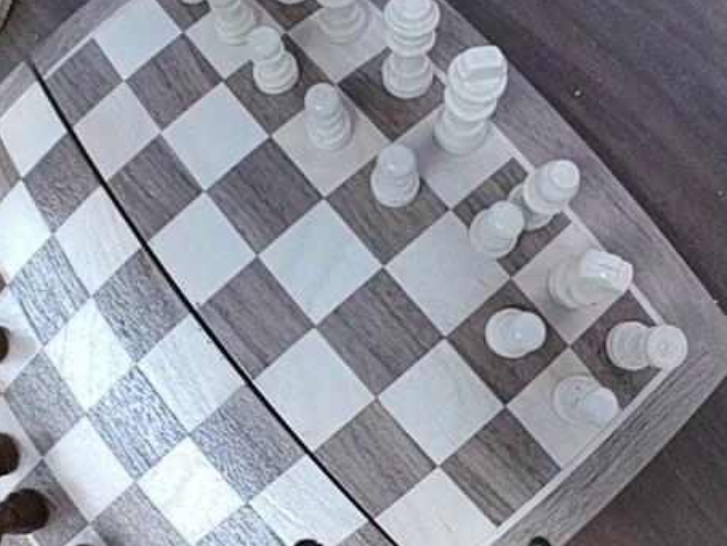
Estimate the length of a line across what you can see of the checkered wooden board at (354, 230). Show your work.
Real size ≈ 9.9 cm
Endpoints: (224, 348), (442, 152)
Apparent size = √((442 - 224)² + (348 - 152)²) = 293 px
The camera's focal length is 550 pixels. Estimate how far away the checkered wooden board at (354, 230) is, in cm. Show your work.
Depth = focal length · real size / apparent size = 550 · 9.9 / 293 = 18.6 cm
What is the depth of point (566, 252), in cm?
18.2
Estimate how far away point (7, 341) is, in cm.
16.9
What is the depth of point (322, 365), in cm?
17.3
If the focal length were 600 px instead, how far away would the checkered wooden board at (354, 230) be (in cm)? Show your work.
Depth = focal length · real size / apparent size = 600 · 9.9 / 293 = 20.3 cm
